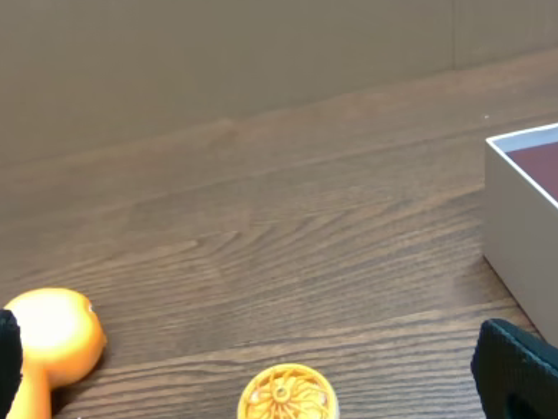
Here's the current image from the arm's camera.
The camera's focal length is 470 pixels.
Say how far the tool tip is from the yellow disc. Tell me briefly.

Approximately 16.5 centimetres.

